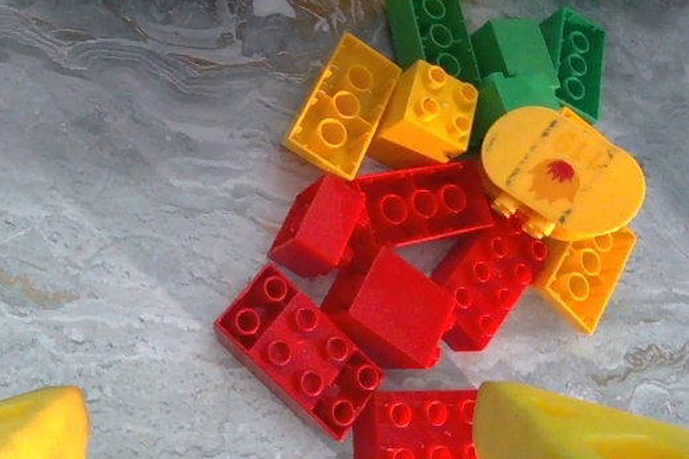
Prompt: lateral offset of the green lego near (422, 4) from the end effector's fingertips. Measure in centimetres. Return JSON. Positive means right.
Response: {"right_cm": 7.1}

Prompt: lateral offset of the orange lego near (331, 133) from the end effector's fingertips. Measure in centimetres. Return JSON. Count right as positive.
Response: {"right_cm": 2.3}

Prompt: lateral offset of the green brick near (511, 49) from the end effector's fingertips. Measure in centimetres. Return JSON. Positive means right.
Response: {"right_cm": 11.4}

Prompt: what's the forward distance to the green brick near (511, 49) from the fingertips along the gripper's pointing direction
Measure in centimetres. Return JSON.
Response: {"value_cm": 19.6}

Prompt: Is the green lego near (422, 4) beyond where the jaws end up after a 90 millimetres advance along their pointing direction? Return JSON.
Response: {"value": true}

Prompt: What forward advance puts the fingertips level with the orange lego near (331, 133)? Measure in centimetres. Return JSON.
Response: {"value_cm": 14.9}

